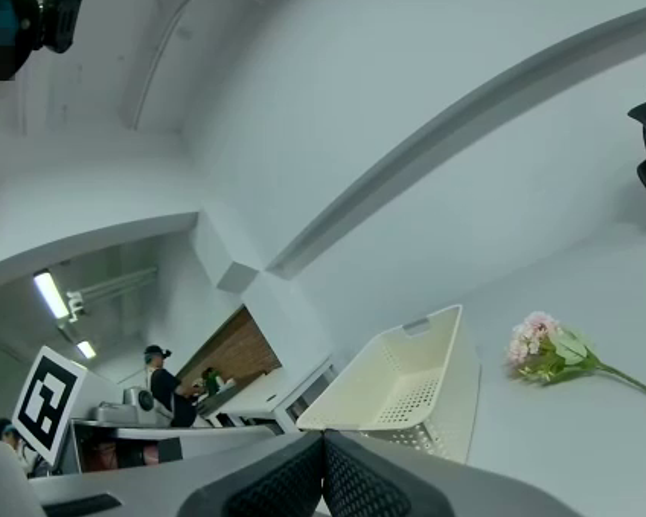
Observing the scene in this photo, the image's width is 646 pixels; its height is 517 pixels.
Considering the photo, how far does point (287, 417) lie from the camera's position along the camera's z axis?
0.939 m

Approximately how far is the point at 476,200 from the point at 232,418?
1957 mm

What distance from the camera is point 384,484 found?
0.052 metres

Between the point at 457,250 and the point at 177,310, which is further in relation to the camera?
the point at 177,310

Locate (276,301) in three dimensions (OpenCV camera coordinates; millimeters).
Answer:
(-325, 290, 1562)

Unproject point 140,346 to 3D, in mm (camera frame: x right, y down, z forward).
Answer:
(-4083, 1750, 4070)

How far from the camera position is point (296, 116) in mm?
1270

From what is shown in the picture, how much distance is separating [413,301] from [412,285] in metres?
0.087

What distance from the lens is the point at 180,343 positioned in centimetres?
298.7

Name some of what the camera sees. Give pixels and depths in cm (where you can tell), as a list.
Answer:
- flowers (555,351)
- basket (402,377): 54.5 cm

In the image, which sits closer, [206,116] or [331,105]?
[331,105]

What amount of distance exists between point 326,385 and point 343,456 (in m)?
1.630

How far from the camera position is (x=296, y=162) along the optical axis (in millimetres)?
1326

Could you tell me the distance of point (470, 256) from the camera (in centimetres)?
102.5

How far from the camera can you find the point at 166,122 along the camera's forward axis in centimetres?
173.2

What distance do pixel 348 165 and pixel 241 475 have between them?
125.0 cm

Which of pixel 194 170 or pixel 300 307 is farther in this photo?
pixel 194 170

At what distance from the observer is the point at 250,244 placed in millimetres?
1669
